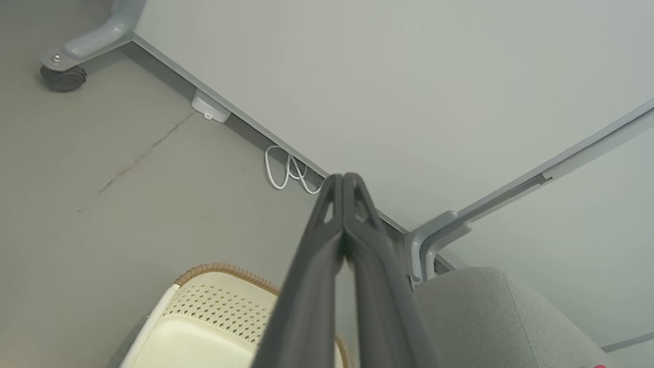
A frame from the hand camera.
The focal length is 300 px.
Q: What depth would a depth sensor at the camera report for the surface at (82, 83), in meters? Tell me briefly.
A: 0.585 m from the camera.
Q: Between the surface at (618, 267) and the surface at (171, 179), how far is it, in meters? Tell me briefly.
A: Around 1.405 m, point to point.
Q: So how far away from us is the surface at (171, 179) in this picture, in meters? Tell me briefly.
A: Approximately 0.627 m.
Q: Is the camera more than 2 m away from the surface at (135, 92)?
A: no
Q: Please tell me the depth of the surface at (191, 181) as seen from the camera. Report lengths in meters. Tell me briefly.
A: 0.653 m, roughly.
